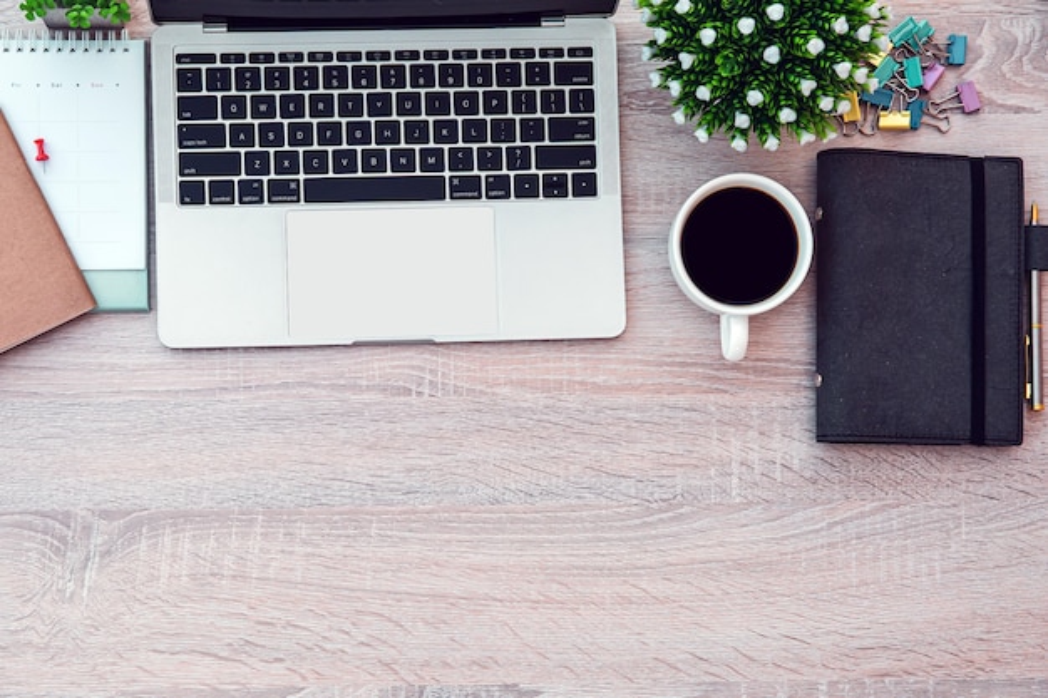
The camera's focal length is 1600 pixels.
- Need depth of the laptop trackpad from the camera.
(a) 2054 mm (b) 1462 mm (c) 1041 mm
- (c) 1041 mm
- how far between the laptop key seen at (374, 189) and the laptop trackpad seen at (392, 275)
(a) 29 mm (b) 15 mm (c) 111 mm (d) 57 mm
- (d) 57 mm
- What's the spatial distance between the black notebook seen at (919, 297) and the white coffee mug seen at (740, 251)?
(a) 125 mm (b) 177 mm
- (a) 125 mm
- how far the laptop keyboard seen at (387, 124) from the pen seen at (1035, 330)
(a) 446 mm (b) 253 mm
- (a) 446 mm
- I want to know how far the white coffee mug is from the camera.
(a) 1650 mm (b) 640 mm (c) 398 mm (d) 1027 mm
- (d) 1027 mm
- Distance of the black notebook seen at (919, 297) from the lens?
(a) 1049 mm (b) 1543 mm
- (a) 1049 mm
